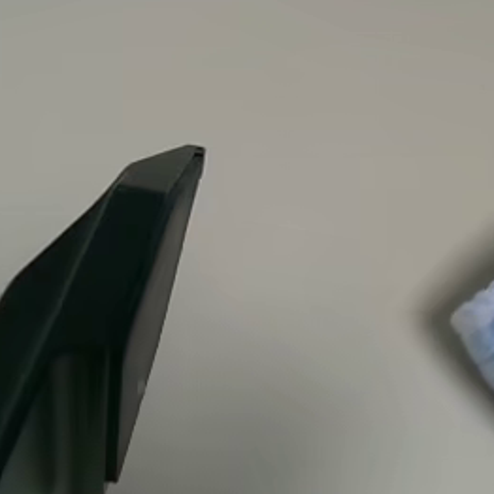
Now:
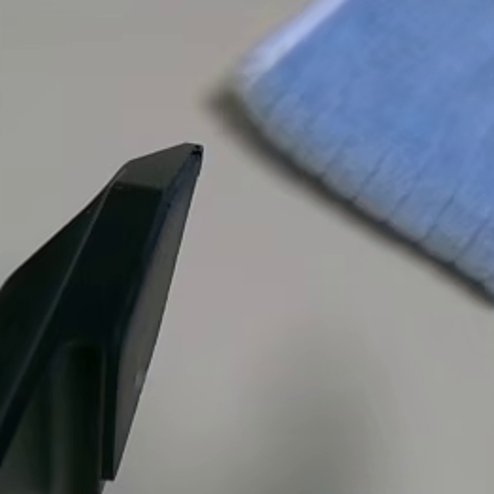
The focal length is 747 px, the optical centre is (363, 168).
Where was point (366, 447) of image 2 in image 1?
out of view
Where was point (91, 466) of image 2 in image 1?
on the gripper
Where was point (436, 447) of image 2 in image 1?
out of view
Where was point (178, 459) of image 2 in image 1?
out of view
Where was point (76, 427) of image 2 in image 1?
on the gripper
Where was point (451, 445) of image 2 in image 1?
out of view
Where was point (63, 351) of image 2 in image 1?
on the gripper
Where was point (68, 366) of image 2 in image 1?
on the gripper
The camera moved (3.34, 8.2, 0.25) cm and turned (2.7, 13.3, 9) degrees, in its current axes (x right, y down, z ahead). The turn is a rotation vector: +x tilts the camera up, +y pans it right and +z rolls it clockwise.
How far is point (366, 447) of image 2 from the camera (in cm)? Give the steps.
Same point in image 1: out of view, so can't triangulate
Depth ~ 20.0 cm
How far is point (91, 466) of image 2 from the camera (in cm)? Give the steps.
Same point in image 1: it moves with the camera, so can't triangulate
Depth ~ 8.4 cm
